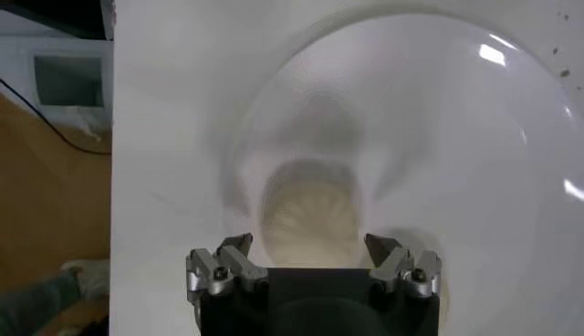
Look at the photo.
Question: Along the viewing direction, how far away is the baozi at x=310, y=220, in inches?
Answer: 9.0 inches

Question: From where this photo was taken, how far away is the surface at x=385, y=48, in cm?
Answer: 24.8 centimetres

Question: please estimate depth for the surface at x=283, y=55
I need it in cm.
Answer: 26.7 centimetres

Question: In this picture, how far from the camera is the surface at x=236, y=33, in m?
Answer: 0.266 metres

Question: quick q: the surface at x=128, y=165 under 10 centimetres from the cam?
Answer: No

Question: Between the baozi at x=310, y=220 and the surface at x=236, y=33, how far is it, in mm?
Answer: 175 millimetres

